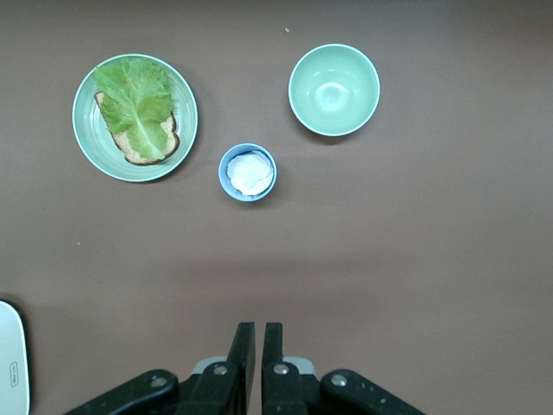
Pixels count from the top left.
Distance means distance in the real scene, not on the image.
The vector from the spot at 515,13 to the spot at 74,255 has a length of 83 cm.
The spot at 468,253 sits 57 cm from the camera.
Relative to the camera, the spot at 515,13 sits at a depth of 55 cm.
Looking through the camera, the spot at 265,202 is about 58 cm away.
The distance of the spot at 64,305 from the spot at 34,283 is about 6 cm.
